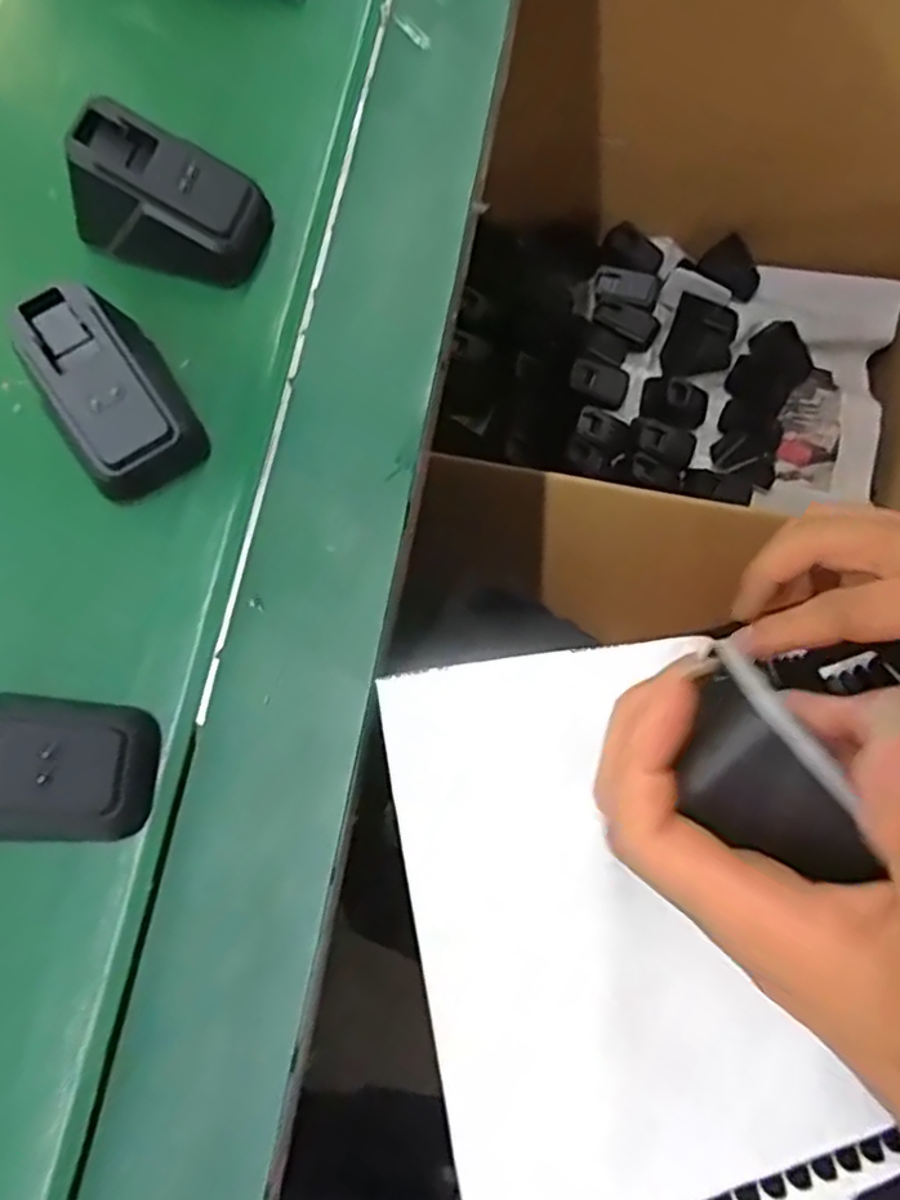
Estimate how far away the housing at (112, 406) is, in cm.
26.2
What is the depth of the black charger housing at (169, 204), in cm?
28.4
